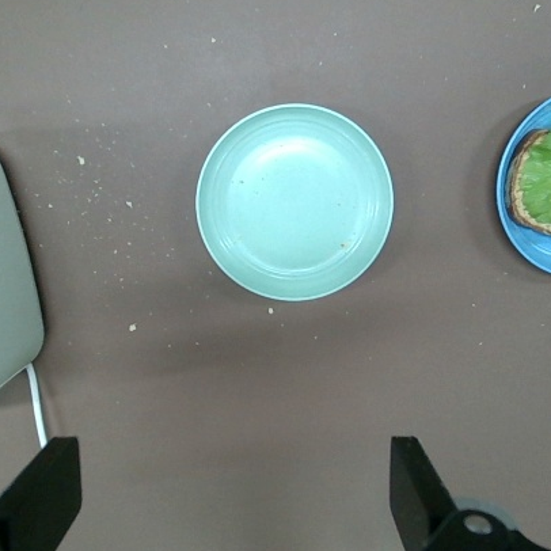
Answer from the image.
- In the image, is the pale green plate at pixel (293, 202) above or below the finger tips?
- Above
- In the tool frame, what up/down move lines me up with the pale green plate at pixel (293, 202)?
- Up 7.6 cm
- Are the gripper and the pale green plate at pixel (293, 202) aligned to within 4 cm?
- No
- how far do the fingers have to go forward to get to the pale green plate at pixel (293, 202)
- About 39.0 cm
